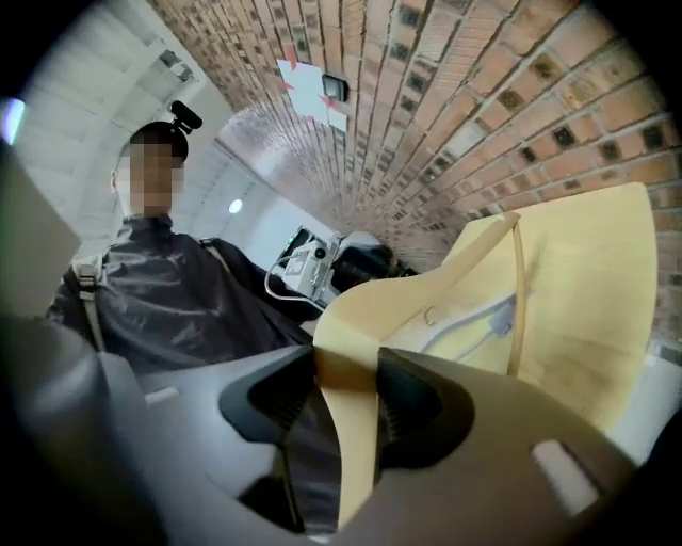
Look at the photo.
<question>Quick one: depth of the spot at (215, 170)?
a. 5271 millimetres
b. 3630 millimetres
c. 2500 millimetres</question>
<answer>b. 3630 millimetres</answer>
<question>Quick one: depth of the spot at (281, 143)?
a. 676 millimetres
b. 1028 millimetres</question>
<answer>b. 1028 millimetres</answer>
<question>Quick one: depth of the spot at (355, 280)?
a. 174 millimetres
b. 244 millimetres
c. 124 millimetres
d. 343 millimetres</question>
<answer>b. 244 millimetres</answer>
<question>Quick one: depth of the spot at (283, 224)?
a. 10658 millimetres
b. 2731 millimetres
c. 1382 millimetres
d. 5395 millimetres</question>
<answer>d. 5395 millimetres</answer>
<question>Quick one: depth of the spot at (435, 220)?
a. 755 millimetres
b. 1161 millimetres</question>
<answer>a. 755 millimetres</answer>
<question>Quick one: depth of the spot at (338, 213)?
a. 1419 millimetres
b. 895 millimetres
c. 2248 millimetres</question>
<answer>c. 2248 millimetres</answer>
